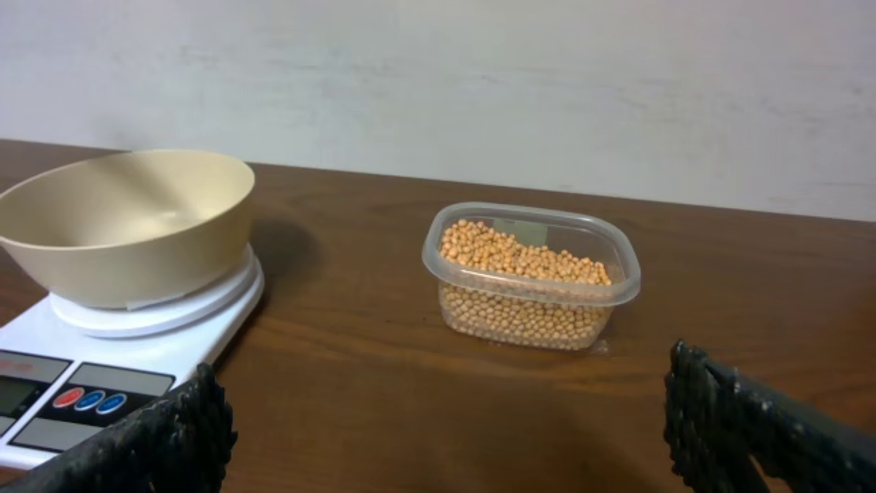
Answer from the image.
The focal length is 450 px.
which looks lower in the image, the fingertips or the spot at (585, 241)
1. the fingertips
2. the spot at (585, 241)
1
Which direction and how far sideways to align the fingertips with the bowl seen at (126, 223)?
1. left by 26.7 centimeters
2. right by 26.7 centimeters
1
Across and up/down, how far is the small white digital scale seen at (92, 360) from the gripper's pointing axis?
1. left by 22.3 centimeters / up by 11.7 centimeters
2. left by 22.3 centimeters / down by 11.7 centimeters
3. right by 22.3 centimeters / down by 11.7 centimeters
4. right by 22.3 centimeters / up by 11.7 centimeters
2
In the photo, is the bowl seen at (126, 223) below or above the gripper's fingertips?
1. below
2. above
2
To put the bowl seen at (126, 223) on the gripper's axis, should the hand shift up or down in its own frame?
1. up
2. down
2
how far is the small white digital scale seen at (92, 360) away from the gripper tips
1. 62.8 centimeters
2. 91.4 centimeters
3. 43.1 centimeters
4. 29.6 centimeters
4
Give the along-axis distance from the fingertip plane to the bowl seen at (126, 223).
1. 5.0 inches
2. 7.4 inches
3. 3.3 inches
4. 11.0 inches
4
